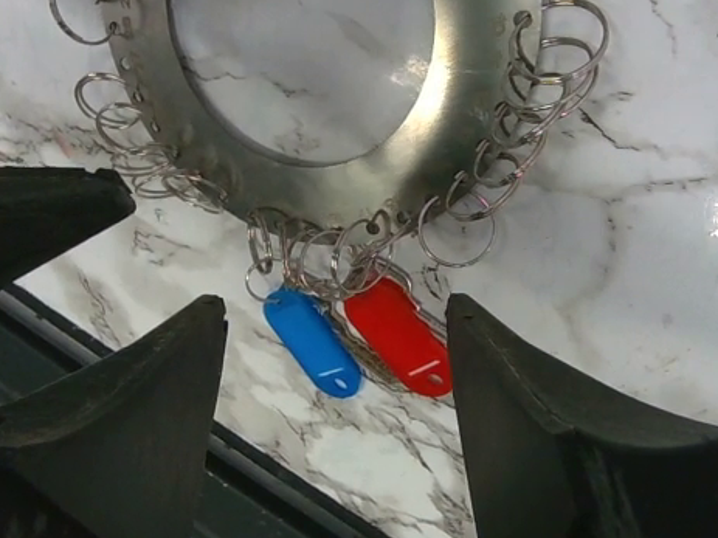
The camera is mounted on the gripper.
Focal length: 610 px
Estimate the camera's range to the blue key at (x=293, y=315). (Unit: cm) It's roughly 21.8 centimetres from the lens.
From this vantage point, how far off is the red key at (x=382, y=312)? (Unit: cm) Looks like 20.0 centimetres.
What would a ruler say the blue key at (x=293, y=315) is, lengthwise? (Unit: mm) Around 47 millimetres long.
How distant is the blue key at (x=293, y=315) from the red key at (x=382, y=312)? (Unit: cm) Roughly 3.6 centimetres in a straight line.
